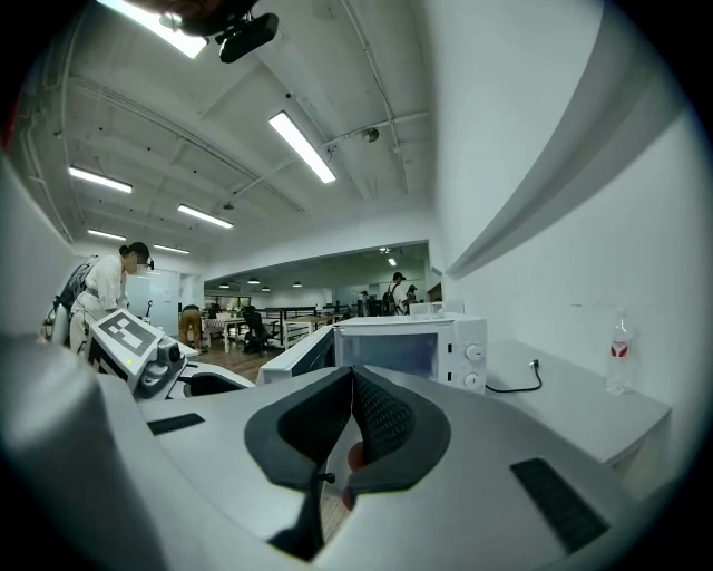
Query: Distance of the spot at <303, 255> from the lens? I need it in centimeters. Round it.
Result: 365 cm.
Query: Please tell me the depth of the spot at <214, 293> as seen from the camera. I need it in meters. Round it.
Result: 4.73 m.
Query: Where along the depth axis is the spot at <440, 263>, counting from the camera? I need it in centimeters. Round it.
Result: 260 cm.
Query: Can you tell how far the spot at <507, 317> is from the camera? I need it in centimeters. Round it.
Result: 93 cm.
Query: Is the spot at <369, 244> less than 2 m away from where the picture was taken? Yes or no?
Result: No.
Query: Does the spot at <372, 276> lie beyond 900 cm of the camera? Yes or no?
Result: No.
